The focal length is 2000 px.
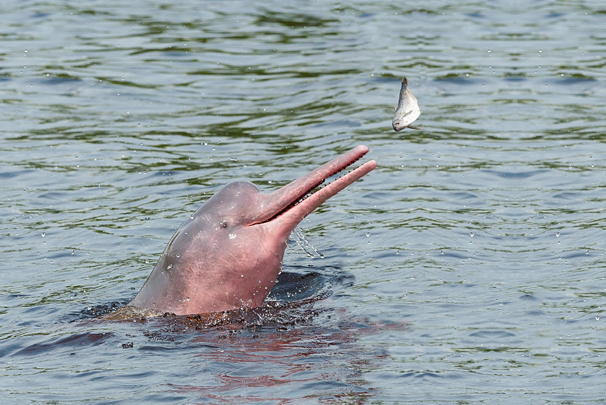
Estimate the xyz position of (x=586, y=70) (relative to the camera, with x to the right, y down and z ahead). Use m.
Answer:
(4.92, -2.29, 34.62)

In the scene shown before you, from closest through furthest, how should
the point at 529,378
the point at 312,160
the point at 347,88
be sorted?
the point at 529,378 → the point at 312,160 → the point at 347,88

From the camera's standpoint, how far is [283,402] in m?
13.1

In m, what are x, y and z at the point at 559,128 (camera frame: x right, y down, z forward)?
(3.76, -1.08, 29.28)

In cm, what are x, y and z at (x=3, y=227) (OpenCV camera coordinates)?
(-362, 30, 2414)

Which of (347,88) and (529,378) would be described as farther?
(347,88)

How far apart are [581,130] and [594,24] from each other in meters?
12.9

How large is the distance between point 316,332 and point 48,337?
229 cm

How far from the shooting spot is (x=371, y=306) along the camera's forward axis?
58.3 ft

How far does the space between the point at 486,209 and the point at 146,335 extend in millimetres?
7892

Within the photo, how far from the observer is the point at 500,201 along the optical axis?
24.0 metres

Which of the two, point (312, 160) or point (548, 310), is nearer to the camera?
point (548, 310)

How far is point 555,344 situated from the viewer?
1533cm

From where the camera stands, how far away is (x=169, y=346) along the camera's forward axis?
15.9 m

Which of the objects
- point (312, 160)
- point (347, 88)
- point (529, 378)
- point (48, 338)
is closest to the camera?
point (529, 378)

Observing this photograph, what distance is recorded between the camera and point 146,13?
4497 cm

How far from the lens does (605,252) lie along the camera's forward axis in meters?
20.0

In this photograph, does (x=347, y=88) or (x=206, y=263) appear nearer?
(x=206, y=263)

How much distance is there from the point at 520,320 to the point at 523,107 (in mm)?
15140

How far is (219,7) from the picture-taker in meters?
46.1

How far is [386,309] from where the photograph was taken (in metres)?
17.5

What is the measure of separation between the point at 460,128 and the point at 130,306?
12.3 m

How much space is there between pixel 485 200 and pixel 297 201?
7.06m
